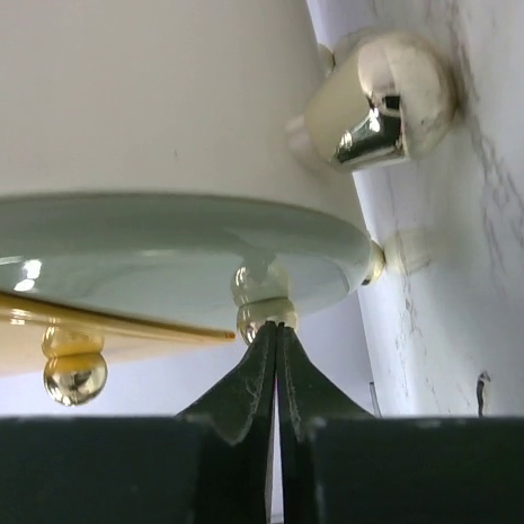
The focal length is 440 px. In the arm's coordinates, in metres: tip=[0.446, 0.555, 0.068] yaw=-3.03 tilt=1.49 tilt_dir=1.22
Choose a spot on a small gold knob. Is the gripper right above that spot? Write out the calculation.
Small gold knob: at (260, 319)
Spot straight below the gripper: (277, 333)
Error right in the image ~ -0.008 m
Error up in the image ~ 0.005 m
Image right, in the arm's axes = (cos(yaw), sin(yaw)) = (cos(-3.03), sin(-3.03)) = (-0.994, -0.111)
Image up, in the arm's axes = (-sin(yaw), cos(yaw)) = (0.111, -0.994)
Move = error right * image right + error up * image up = -0.008 * (-0.994, -0.111) + 0.005 * (0.111, -0.994) = (0.009, -0.004) m
Goal = tip + move = (0.446, 0.555) + (0.009, -0.004) = (0.455, 0.551) m
Length of the move = sqrt(0.009**2 + (-0.004)**2) = 0.010 m
Lined up (within 0.02 m)? 0.010 < 0.02, so yes
